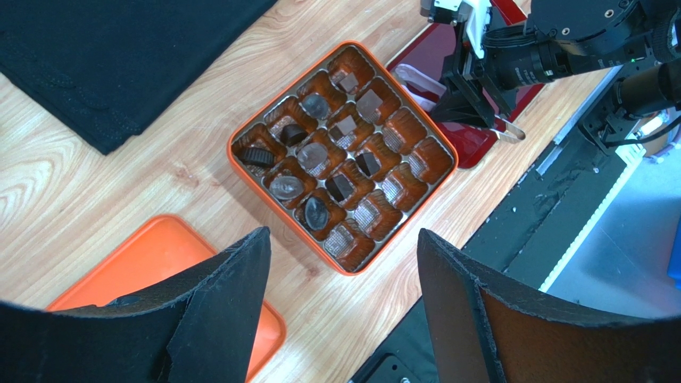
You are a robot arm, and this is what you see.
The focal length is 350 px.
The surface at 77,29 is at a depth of 33.7 centimeters.
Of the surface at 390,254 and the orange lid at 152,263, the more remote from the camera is the surface at 390,254.
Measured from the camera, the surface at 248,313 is 11.3 centimeters away.
